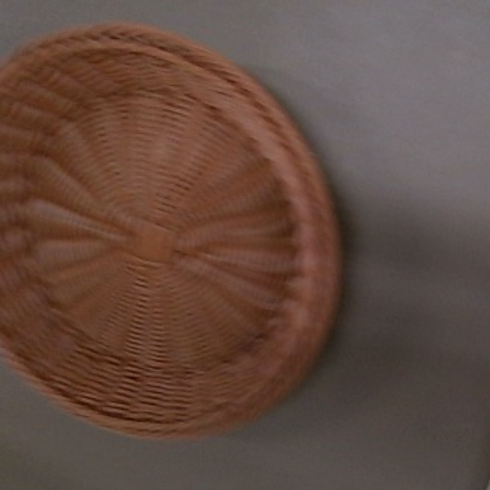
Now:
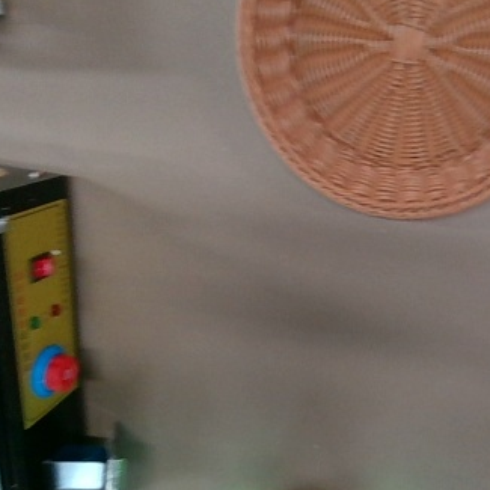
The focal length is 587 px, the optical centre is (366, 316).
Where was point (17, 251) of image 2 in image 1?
out of view
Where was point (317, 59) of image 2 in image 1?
[52, 243]
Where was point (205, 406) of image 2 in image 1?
out of view
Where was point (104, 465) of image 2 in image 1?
out of view
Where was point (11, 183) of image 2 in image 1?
out of view
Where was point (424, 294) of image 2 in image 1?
out of view
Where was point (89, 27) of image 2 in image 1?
out of view
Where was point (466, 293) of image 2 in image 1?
out of view
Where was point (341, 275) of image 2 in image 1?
[92, 469]
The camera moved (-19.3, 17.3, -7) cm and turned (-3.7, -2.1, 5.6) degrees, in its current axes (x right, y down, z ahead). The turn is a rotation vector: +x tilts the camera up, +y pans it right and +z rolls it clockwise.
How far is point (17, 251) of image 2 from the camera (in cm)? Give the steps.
Same point in image 1: out of view, so can't triangulate
Estimated depth ≈ 54.8 cm
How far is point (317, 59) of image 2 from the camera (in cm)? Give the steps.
Same point in image 1: (52, 243)
Lens distortion: small
Without the rotation = (52, 243) rotated by (3.7, 2.1, -5.6) degrees = (69, 236)
Parallax in x = 69 − 317 = -248 px
Pixels from centre = 69 − 366 = -297 px
Depth = (focal length × move right − pixels from centre × move ahead) ÷ parallax = (587 × (-19.3) − (-297) × (-7)) ÷ (-248) = (-11329.1 − 2079) ÷ (-248) = -13408.1 ÷ (-248) = 54.1 cm
